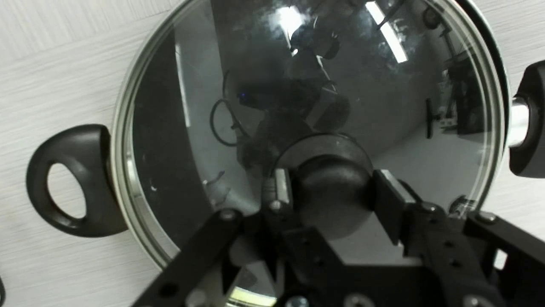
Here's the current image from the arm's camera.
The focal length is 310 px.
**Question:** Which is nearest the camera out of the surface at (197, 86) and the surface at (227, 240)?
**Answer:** The surface at (227, 240)

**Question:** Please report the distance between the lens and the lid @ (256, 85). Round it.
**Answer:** Roughly 20 cm

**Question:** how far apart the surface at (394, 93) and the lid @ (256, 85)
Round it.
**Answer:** Roughly 9 cm

